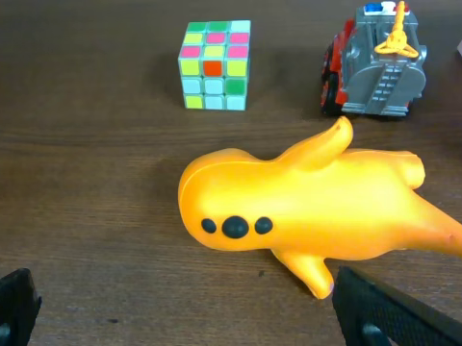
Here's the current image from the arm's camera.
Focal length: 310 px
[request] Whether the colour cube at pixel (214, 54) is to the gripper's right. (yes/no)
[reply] yes
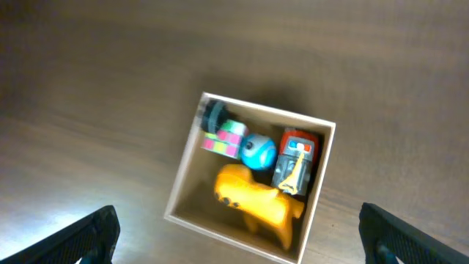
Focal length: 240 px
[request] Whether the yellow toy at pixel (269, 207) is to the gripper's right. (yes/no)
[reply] yes
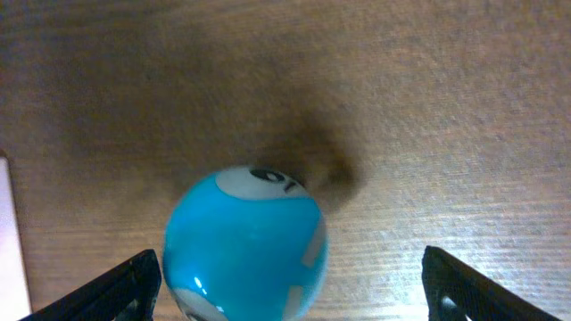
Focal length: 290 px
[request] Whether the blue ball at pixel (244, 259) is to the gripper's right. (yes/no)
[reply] no
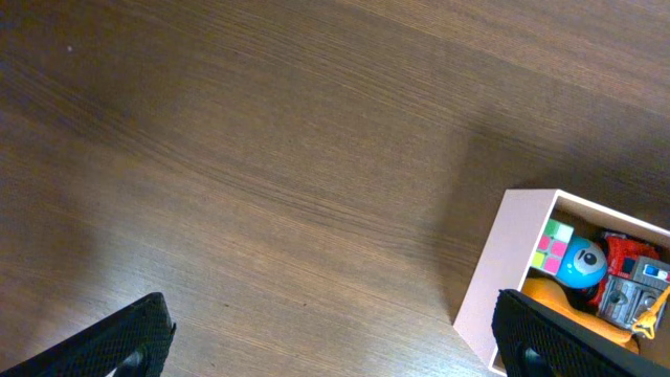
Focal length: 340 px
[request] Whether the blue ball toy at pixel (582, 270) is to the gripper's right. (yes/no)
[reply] yes
